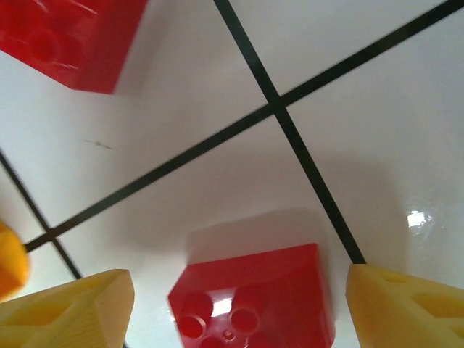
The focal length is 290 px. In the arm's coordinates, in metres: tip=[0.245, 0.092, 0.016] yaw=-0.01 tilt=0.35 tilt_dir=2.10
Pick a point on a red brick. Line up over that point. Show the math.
Red brick: pixel (254, 297)
Going straight down, the gripper lands at: (238, 282)
Error right in the picture ≈ 0.006 m
Error up in the picture ≈ 0.000 m
Picture right, in the arm's axes = (cos(yaw), sin(yaw)) = (cos(-0.01), sin(-0.01)) = (1.000, -0.010)
Picture up, in the arm's axes = (-sin(yaw), cos(yaw)) = (0.010, 1.000)
Move = error right × picture right + error up × picture up = 0.006 × (1.000, -0.010) + 0.000 × (0.010, 1.000) = (0.006, 0.000) m
Goal = tip + move = (0.245, 0.092) + (0.006, 0.000) = (0.251, 0.092) m
Length of the move = √(0.006² + 0.000²) = 0.006 m
Lined up already (within 0.02 m)? 0.006 < 0.02, so yes
